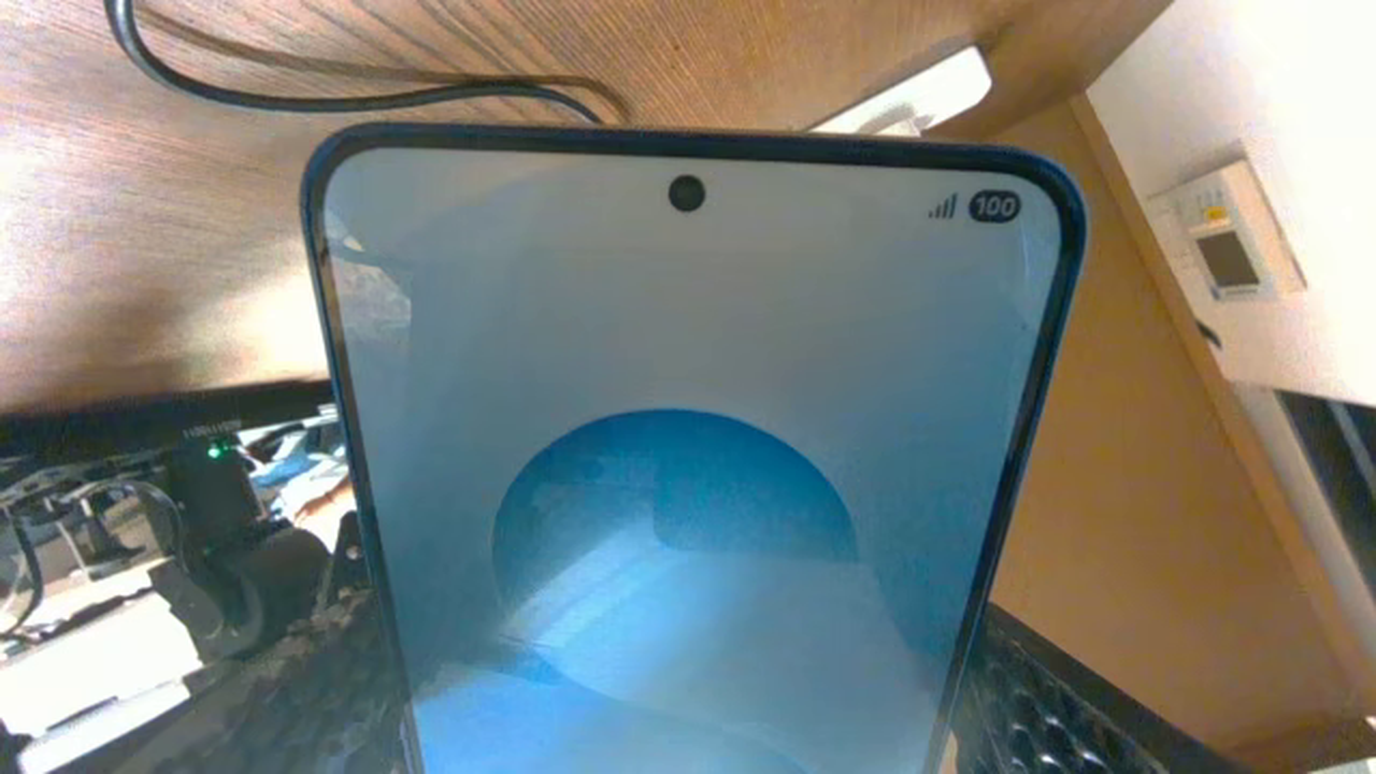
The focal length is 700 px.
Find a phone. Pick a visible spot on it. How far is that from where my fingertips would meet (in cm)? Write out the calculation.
Where the fingertips would meet: pixel (682, 635), depth: about 9.5 cm
Phone: pixel (695, 340), depth: about 7.3 cm
Ahead = object depth - fingertip depth = 7.3 - 9.5 = -2.2 cm
Right of the fingertips: about 0.2 cm
Down from the fingertips: about -3.9 cm
Straight-line distance = sqrt(ahead^2 + right^2 + down^2) = sqrt((-2.2)^2 + 0.2^2 + (-3.9)^2) = 4.5 cm
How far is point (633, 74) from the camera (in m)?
0.287
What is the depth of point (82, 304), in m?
0.270
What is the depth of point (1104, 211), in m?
0.799
